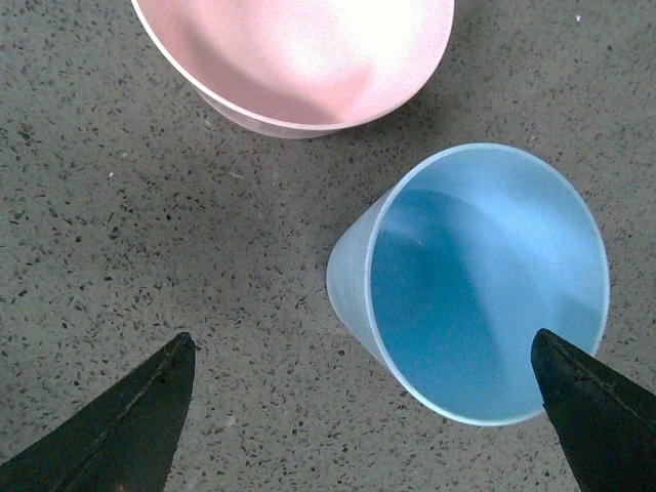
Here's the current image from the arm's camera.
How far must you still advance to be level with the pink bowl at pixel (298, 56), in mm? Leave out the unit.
128
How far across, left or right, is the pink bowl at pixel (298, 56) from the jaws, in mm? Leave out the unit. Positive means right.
-22
